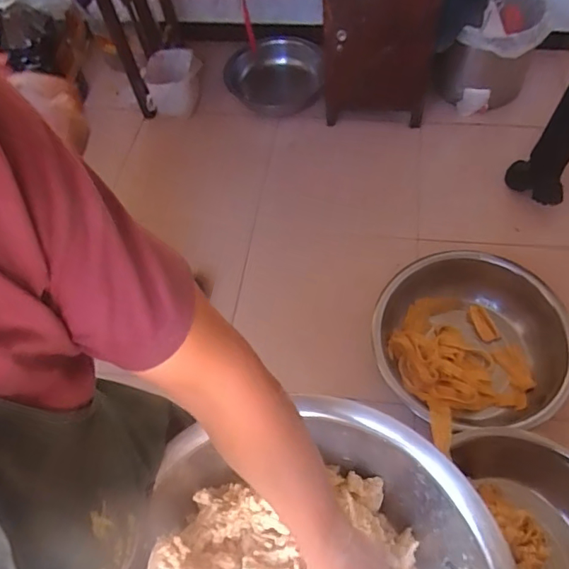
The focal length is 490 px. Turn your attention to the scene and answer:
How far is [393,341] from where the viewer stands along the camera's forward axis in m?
1.462

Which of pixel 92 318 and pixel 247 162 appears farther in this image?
pixel 247 162

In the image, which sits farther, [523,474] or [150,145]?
[150,145]

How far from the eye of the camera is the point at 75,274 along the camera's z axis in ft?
0.976

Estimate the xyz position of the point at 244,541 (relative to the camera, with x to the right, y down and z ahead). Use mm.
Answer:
(-47, 311, 608)

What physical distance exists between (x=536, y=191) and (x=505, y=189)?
0.328 ft

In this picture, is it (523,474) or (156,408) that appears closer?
(156,408)

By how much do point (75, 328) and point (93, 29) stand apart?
90.49 inches

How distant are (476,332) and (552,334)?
213 millimetres

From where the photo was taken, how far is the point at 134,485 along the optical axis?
48.1 cm

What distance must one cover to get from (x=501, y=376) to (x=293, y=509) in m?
1.131

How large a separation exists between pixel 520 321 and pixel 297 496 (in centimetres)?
116.1

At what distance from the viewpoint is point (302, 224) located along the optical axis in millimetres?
1838

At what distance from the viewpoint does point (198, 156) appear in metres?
2.012

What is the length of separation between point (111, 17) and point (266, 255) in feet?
3.206

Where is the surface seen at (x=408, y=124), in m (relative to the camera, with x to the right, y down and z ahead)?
(0.474, -0.610, 1.844)

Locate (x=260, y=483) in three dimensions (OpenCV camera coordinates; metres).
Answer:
(-0.021, 0.183, 0.460)

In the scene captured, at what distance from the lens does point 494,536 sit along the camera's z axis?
533 mm

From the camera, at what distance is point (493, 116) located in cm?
184.6

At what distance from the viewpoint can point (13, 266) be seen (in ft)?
0.850

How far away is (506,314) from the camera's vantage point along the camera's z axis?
4.658 feet

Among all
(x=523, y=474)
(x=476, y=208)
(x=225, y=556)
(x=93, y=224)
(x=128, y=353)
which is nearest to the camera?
(x=93, y=224)

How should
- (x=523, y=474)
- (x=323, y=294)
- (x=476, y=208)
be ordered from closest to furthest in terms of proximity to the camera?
(x=523, y=474), (x=476, y=208), (x=323, y=294)
